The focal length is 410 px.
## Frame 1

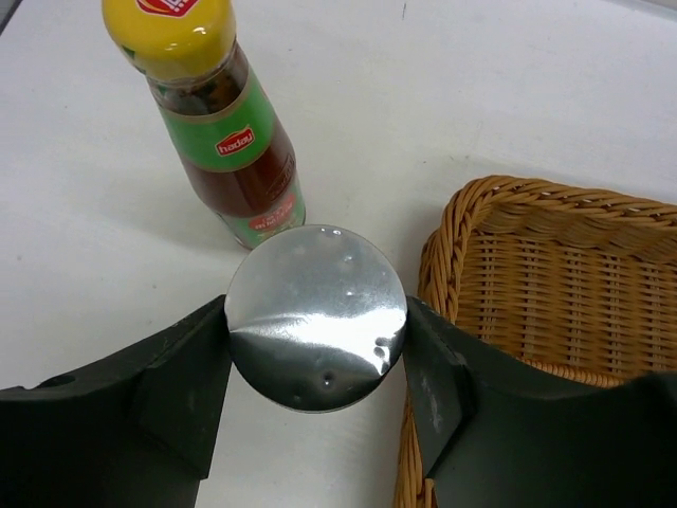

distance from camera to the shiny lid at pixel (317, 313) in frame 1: 12 cm
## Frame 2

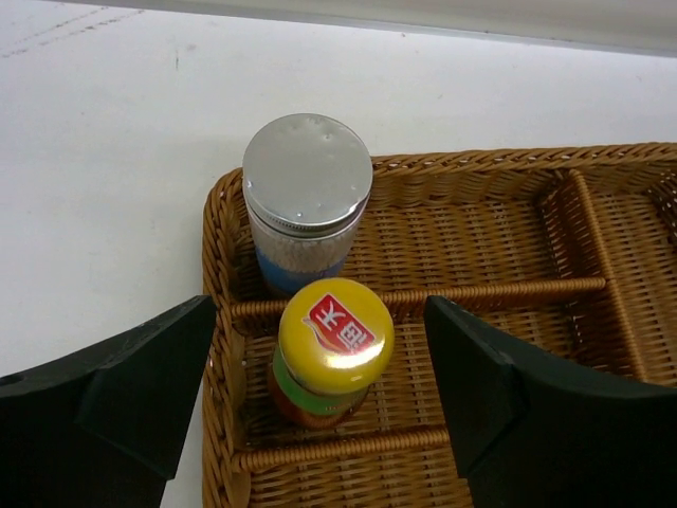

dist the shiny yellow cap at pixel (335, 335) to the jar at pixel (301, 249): 8 cm
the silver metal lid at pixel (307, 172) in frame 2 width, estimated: 6 cm
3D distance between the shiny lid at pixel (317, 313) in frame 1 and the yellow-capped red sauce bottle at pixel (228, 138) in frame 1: 7 cm
